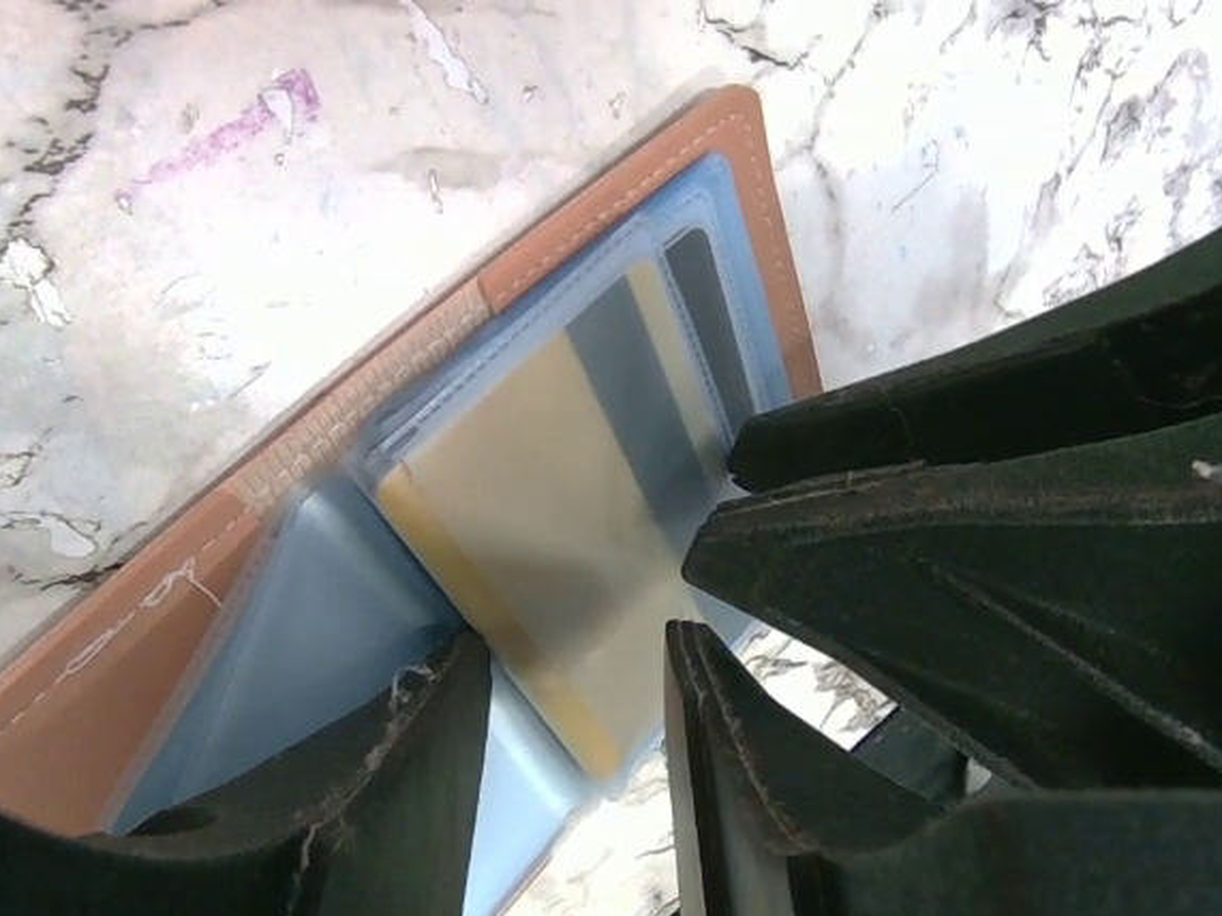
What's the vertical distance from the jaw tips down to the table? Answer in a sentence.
The tips are 0.6 in up.
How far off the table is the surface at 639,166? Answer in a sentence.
Its height is 0.0 in.
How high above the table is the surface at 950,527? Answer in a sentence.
It's 2.4 in up.
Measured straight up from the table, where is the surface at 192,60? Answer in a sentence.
Its height is 0.0 in.
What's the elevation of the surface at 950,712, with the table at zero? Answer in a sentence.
Its height is 2.5 in.
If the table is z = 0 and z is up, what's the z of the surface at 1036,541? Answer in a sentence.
It's 2.8 in up.
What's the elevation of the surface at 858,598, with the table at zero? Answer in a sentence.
Its height is 2.0 in.
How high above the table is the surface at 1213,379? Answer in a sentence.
It's 3.1 in up.
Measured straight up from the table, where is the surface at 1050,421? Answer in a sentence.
Its height is 2.3 in.
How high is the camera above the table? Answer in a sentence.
The camera is at 4.4 in.
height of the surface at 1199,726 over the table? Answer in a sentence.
It's 3.7 in up.
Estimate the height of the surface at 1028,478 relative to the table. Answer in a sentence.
It's 2.7 in up.
